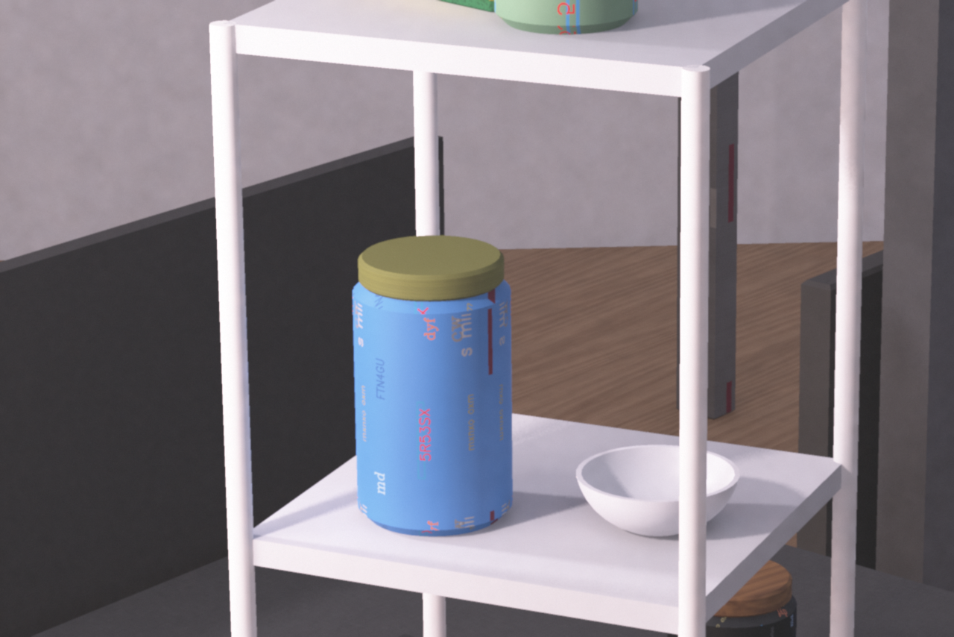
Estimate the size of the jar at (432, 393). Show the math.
Physical span ≈ 16.6 cm
Endpoints: (431, 235), (434, 535)
Apparent span = sqrt((434 - 431)^2 + (535 - 235)^2) = 300 px
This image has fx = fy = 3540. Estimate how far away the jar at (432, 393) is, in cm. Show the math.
Distance = focal length * physical span / apparent span = 3540 * 16.6 / 300 = 195.9 cm
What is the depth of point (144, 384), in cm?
269.2
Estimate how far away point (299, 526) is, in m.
1.956
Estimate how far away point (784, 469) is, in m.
2.033
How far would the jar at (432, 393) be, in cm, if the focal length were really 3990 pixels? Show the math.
Distance = focal length * physical span / apparent span = 3990 * 16.6 / 300 = 220.8 cm
